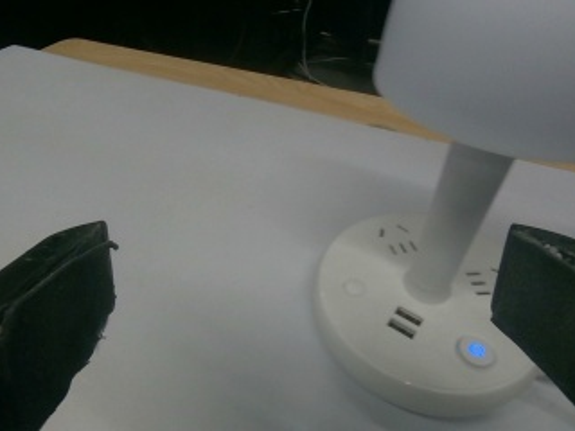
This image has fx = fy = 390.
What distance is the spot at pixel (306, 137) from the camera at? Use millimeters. 368
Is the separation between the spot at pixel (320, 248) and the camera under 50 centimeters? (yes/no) Yes
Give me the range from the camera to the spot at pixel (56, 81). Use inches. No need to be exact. 18
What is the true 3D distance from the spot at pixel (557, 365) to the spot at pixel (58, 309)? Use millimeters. 91
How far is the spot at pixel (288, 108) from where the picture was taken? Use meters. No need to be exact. 0.40
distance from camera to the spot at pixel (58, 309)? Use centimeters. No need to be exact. 6
